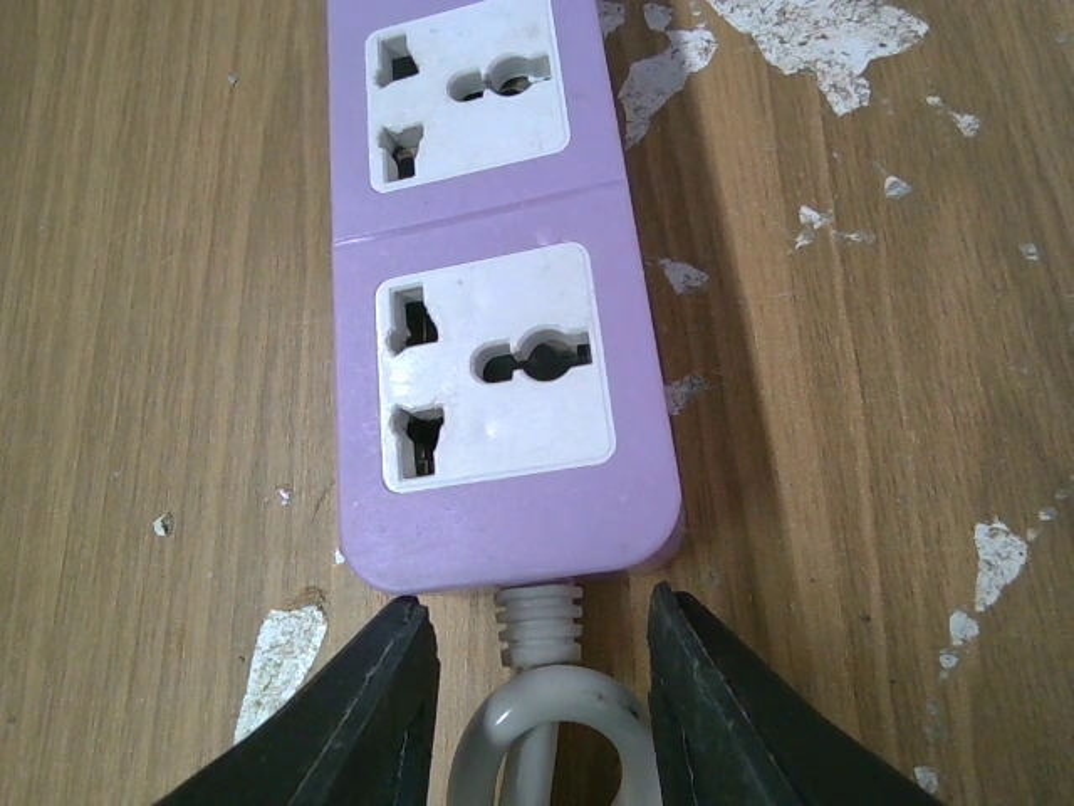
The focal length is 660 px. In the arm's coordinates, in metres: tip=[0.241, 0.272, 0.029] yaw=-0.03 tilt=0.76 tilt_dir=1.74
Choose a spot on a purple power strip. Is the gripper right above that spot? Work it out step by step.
Purple power strip: pixel (606, 516)
Where the gripper would land: (542, 631)
Error right in the image ≈ 0.012 m
Error up in the image ≈ 0.014 m
Image right, in the arm's axes = (cos(yaw), sin(yaw)) = (cos(-0.03), sin(-0.03)) = (1.000, -0.030)
Image up, in the arm's axes = (-sin(yaw), cos(yaw)) = (0.030, 1.000)
Move = error right · image right + error up · image up = 0.012 · (1.000, -0.030) + 0.014 · (0.030, 1.000) = (0.012, 0.014) m
New position = tip + move = (0.241, 0.272) + (0.012, 0.014) = (0.253, 0.286) m
Length of the move = √(0.012² + 0.014²) = 0.018 m
Lined up (within 0.02 m)? 0.018 < 0.02, so yes
